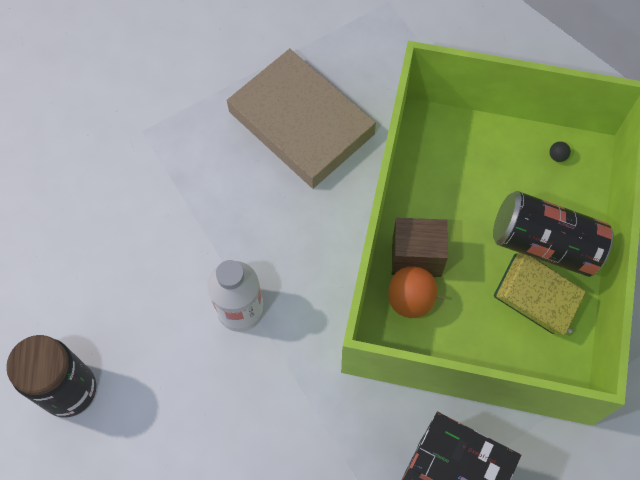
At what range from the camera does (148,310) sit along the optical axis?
3.535ft

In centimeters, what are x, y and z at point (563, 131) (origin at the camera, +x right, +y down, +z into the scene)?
(32.5, -14.5, 116.4)

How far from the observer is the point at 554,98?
3.651 feet

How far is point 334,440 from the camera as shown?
1.015 meters

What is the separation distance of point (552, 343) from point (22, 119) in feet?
2.477

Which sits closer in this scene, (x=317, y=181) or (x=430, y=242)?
(x=430, y=242)

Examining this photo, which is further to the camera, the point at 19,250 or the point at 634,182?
the point at 19,250

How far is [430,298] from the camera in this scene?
102.4cm

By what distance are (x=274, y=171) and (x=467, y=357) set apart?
0.347 m

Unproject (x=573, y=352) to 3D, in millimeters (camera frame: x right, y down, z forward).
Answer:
(305, 135, 1048)

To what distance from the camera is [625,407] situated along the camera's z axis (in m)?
1.026

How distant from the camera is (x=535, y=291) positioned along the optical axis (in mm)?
1016

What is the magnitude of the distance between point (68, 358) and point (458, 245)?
1.610 feet

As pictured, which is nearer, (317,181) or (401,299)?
(401,299)

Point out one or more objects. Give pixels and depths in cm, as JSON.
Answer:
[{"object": "sponge", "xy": [539, 294], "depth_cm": 101.7}, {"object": "ball", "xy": [560, 151], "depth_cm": 112.4}]

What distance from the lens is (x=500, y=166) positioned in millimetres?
1145

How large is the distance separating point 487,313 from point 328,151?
28.7 cm

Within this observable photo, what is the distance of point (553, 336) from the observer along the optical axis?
1.056 m
